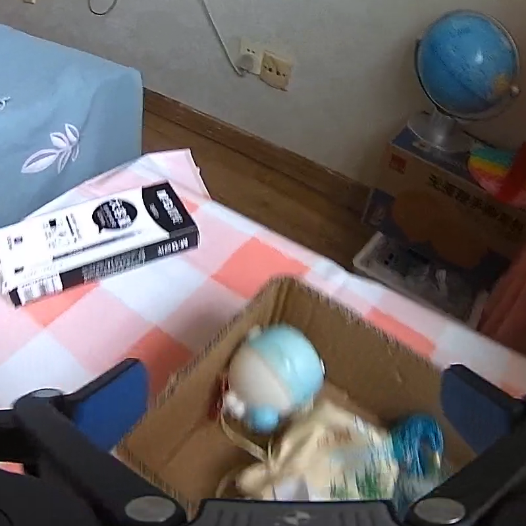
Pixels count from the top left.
In this photo, the way the cardboard box @ (424,202) must go, left or right, to reach the blue-and-white plush toy @ (274,377) is left.
Pushing the blue-and-white plush toy @ (274,377) to the cardboard box @ (424,202) moves it, in depth from the camera, farther
Vertical direction of the cardboard box @ (424,202) from the blue-and-white plush toy @ (274,377) in the frame: up
